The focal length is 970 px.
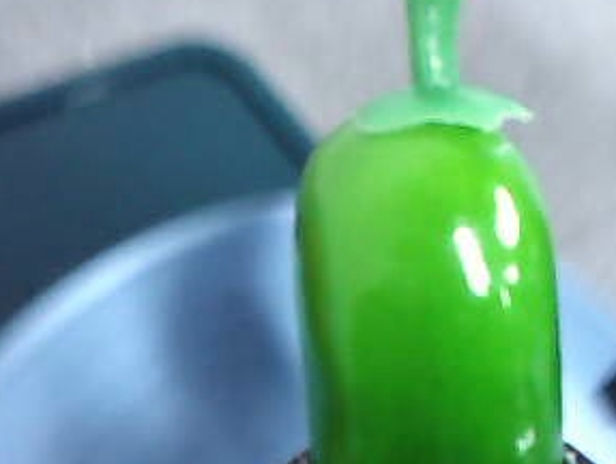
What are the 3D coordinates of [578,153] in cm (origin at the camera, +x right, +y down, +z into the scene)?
(13.1, -3.9, 46.3)

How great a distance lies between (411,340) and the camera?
103 mm

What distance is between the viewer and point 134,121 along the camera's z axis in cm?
40.6

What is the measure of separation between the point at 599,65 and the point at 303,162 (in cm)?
19.0

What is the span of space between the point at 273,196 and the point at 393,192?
29.5 cm

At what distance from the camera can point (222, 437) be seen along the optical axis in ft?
0.777

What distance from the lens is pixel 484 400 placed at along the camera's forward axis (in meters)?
0.104

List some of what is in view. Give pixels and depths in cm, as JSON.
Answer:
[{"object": "pepper", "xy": [430, 411], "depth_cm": 10.4}]

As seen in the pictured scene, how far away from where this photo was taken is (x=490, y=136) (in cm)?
11.2

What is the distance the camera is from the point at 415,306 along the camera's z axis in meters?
0.103

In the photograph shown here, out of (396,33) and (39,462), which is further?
(396,33)

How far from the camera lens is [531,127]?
0.466 metres

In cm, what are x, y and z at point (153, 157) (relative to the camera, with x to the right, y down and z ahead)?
(-6.0, -2.9, 39.9)

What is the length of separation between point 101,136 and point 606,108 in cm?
24.9

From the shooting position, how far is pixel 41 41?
420mm

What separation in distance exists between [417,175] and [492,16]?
41.9cm

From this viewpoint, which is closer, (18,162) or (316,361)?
(316,361)

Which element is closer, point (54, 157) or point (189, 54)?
point (54, 157)
